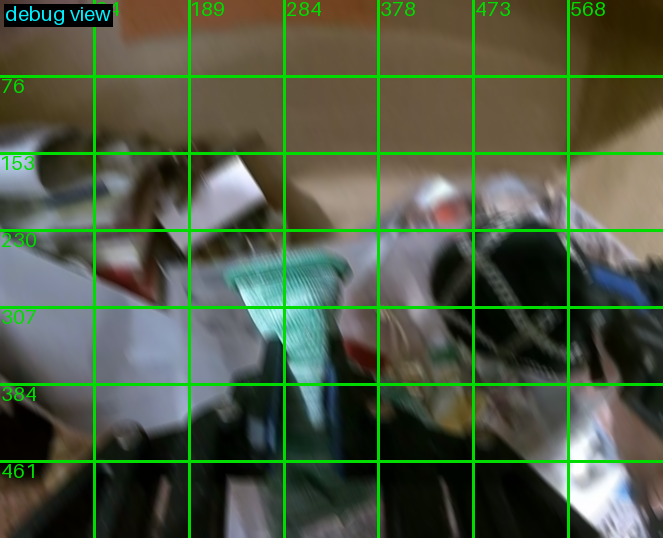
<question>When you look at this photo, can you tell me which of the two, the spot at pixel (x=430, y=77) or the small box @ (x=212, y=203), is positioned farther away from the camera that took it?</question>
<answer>It would be the spot at pixel (x=430, y=77).</answer>
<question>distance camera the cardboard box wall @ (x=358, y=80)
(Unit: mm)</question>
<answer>The depth is 246 mm.</answer>
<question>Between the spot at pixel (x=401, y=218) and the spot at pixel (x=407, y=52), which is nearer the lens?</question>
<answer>The spot at pixel (x=407, y=52) is closer.</answer>
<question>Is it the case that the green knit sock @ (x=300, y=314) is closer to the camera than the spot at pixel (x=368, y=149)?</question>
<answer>Yep.</answer>
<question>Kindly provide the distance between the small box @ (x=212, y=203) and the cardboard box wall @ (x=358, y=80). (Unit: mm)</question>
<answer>About 161 mm apart.</answer>
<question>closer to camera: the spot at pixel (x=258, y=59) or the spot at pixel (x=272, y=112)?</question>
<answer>That's the spot at pixel (x=258, y=59).</answer>
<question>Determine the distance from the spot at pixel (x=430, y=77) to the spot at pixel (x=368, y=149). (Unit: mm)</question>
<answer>~95 mm</answer>
